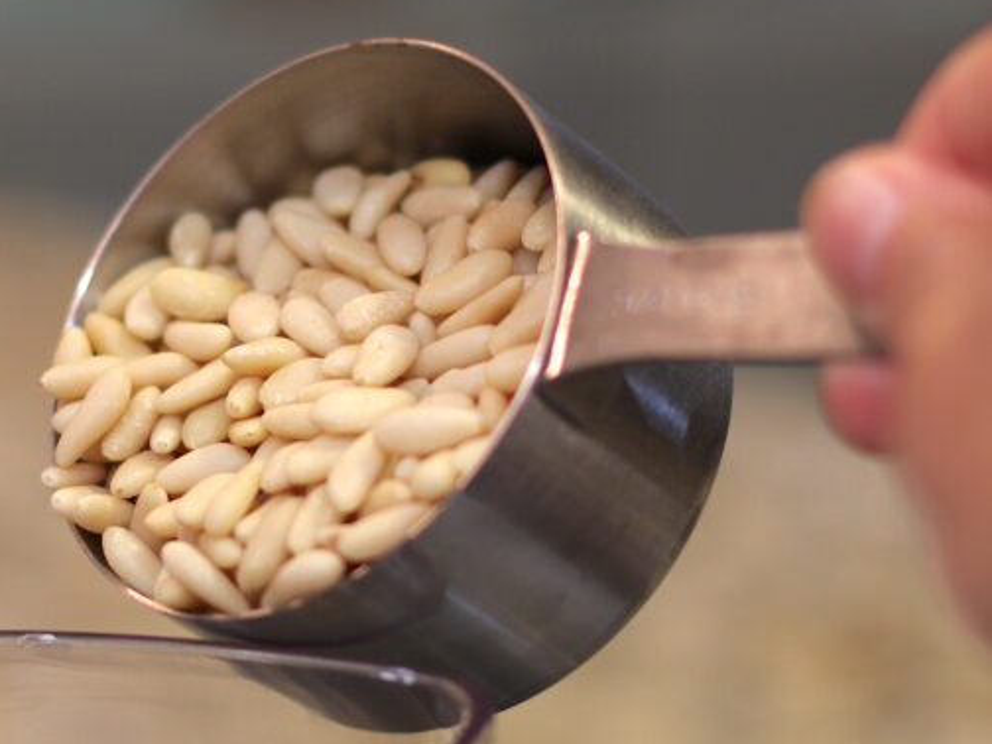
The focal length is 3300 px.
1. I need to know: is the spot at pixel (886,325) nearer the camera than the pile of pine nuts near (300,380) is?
yes
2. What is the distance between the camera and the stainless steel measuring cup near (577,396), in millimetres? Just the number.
371
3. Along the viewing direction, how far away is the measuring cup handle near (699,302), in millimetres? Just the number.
358
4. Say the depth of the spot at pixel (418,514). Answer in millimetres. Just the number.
371
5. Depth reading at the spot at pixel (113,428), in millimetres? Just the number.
408
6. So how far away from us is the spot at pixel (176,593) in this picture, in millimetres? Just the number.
388
